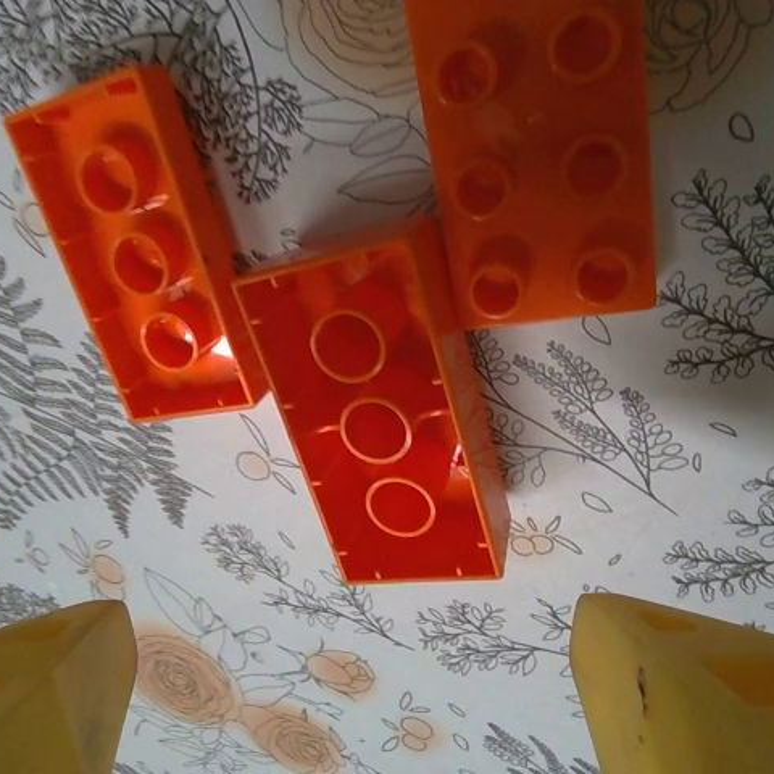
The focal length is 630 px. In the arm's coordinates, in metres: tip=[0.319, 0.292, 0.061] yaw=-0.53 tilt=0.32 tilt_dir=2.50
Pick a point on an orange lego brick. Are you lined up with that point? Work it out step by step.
Orange lego brick: at (123, 189)
Where the gripper would land: (395, 525)
Gap right in the picture ≈ -0.056 m
Gap up in the picture ≈ 0.058 m
Picture right, in the arm's axes = (cos(yaw), sin(yaw)) = (cos(-0.53), sin(-0.53)) = (0.863, -0.506)
Picture up, in the arm's axes = (-sin(yaw), cos(yaw)) = (0.506, 0.863)
Move = gap right × picture right + gap up × picture up = -0.056 × (0.863, -0.506) + 0.058 × (0.506, 0.863) = (-0.019, 0.078) m
Goal = tip + move = (0.319, 0.292) + (-0.019, 0.078) = (0.300, 0.370) m
Distance to move = √((-0.019)² + 0.078²) = 0.080 m
Lined up (within 0.02 m)? 0.080 ≥ 0.02, so no
